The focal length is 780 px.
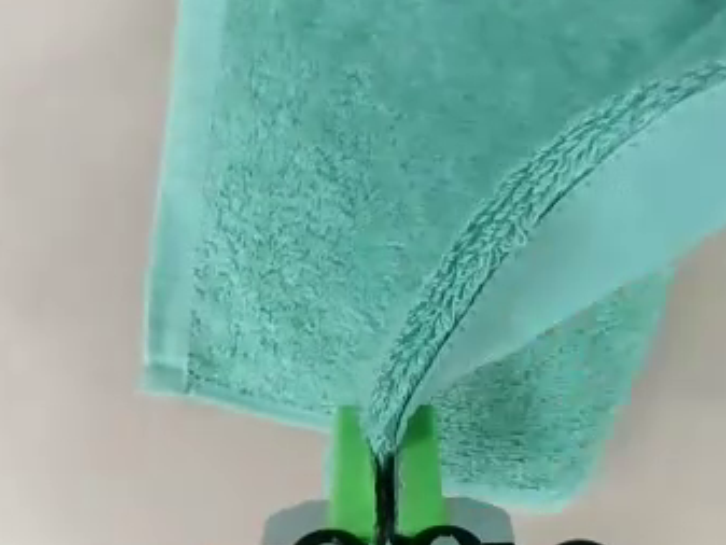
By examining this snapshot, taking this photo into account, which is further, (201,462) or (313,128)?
(201,462)

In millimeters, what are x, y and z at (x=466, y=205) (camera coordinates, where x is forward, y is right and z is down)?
(250, 33, -21)

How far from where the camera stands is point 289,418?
0.935 ft

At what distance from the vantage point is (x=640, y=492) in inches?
10.53

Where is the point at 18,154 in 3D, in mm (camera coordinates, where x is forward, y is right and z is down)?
(280, -133, -45)

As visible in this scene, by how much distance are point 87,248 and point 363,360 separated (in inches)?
4.41

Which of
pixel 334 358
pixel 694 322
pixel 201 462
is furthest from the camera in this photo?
pixel 201 462

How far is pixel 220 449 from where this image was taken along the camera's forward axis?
29.5 centimetres

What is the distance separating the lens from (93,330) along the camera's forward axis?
0.293 meters

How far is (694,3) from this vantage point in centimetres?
21.7

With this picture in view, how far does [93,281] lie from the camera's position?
11.30 inches

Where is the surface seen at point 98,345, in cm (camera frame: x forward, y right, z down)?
(29.4, -10.4, 2.9)

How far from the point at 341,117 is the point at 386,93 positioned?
17 mm

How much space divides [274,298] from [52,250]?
92 millimetres

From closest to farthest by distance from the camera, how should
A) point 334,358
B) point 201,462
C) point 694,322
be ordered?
point 694,322
point 334,358
point 201,462

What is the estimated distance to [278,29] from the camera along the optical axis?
0.248 meters

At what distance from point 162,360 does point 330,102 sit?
117mm

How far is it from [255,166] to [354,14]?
0.201 ft

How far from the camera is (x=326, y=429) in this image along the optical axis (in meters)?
0.283

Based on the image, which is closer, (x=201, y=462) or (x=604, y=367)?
(x=604, y=367)

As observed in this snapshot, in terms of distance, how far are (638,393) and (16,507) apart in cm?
27.3

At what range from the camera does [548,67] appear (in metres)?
0.233

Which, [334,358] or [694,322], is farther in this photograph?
[334,358]
